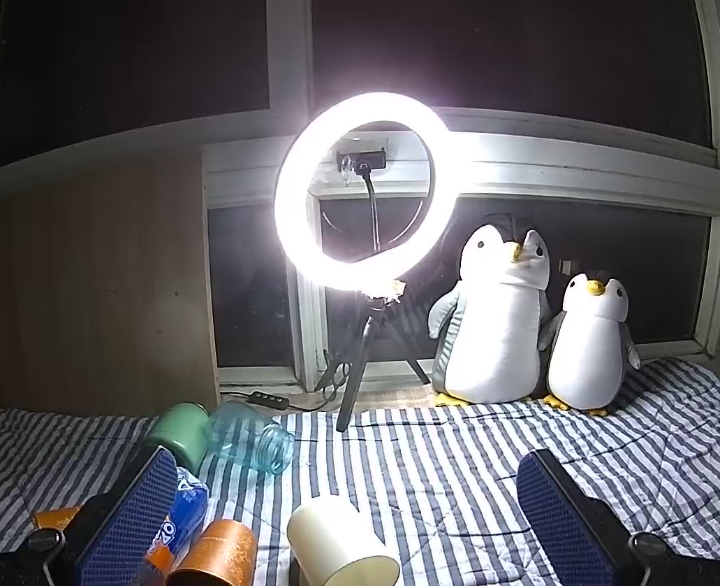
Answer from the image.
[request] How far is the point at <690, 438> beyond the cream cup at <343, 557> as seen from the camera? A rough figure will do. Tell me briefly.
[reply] 16 centimetres, approximately.
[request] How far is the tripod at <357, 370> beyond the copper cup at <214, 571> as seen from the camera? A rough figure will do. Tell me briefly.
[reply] 35 centimetres, approximately.
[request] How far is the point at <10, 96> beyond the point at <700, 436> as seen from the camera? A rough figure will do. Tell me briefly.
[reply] 12 centimetres, approximately.
